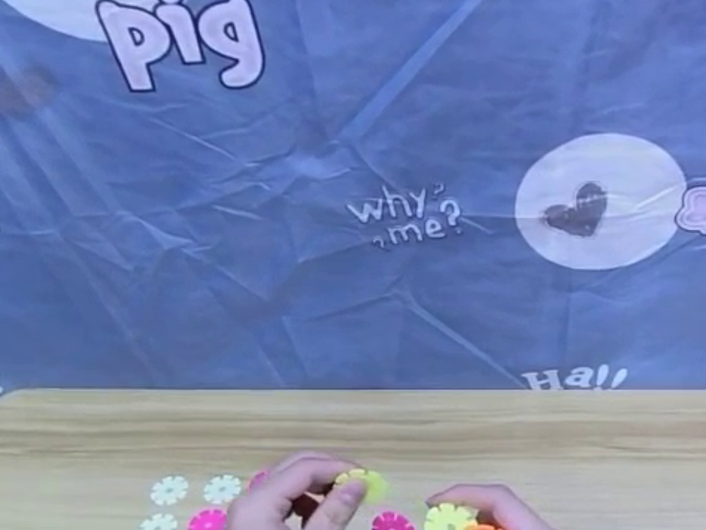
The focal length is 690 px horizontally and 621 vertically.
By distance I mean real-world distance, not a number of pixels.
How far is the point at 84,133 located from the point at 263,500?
31.3 centimetres

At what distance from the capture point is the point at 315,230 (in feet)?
1.882

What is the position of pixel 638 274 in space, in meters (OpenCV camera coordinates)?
(0.237, 0.008, 0.552)

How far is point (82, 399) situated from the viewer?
730 millimetres

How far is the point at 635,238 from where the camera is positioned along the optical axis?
1.734ft

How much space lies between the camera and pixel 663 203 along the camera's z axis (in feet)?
1.666

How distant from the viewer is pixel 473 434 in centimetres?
62.3

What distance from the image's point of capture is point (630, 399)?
61.9 cm

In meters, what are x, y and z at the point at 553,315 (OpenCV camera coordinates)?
(0.178, 0.049, 0.596)

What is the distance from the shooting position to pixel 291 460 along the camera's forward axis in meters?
0.422

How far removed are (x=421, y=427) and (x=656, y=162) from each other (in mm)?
334

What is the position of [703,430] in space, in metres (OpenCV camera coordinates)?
(0.315, 0.164, 0.573)

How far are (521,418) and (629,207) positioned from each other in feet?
0.796

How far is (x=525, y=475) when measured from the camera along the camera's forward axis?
57.4 centimetres

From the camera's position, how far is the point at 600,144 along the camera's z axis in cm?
48.7

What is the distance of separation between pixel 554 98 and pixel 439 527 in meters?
0.320
